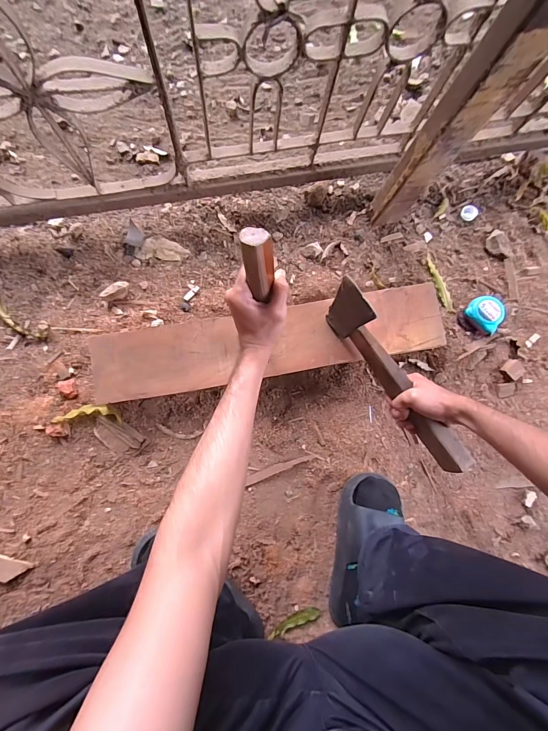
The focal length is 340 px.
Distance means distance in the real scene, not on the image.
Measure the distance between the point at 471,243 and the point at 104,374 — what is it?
0.745 meters

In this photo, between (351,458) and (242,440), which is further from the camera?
(351,458)

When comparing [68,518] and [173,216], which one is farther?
[173,216]

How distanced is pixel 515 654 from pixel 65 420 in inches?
25.52

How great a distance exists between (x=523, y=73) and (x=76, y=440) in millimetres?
785

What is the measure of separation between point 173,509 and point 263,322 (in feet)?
0.773

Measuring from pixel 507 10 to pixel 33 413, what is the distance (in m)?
0.811

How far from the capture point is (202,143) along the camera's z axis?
0.755 metres

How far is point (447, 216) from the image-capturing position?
71.2 cm

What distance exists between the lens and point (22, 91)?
15.35 inches

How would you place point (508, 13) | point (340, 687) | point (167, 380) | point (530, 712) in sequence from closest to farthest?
point (530, 712) → point (508, 13) → point (340, 687) → point (167, 380)

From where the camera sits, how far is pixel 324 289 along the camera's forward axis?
0.660 meters

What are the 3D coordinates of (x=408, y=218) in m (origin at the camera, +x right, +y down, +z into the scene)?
(0.272, -0.297, 0.692)

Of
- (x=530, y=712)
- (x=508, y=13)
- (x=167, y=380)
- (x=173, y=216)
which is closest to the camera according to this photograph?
(x=530, y=712)

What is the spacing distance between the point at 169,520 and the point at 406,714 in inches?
11.89

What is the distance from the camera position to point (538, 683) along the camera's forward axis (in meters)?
0.260

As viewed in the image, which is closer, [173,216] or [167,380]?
[167,380]

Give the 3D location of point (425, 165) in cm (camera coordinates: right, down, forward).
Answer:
(22.4, -29.6, 50.6)

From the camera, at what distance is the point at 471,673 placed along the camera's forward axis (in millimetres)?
304

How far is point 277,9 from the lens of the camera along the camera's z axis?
361 millimetres

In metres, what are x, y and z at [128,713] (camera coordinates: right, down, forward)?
(-0.088, 0.209, 0.206)

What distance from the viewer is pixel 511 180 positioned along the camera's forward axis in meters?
0.727

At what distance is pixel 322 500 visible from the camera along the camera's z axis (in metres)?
0.619
